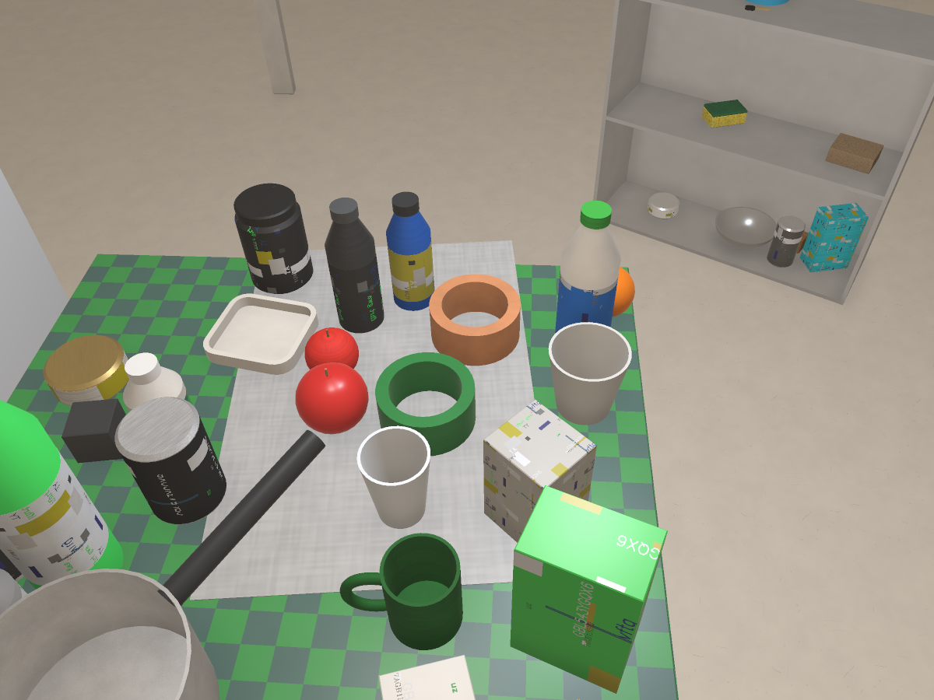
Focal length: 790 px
Input: Can you tell if the cup at pixel (x=591, y=362) is more than 60 in away from the camera? Return JSON.
Output: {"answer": false}
Input: Distance from camera to the cube at pixel (x=93, y=430): does it exceed 20 in? Return JSON.
Output: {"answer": true}
Input: So how far away from us is the surface at (x=80, y=589) in this picture, in inches? A rough figure will do. Return JSON.
Output: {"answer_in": 25}
Input: Under 40 in from the camera, the box at pixel (x=581, y=586)? Return JSON.
Output: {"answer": true}
Input: Depth reading at the surface at (x=438, y=29), in inches? A rough figure will do. Return JSON.
Output: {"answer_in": 122}
Input: How far does the can at pixel (x=86, y=369) lie from the point of view of this shot, in inches? A rough figure will do. Return JSON.
Output: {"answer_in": 34}
Input: distance from camera to the surface at (x=226, y=219), in inches? A rough figure will do. Return JSON.
Output: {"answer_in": 89}
Input: Find the depth of the surface at (x=359, y=108). (in inches) A rough figure will do. Return JSON.
Output: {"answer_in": 106}
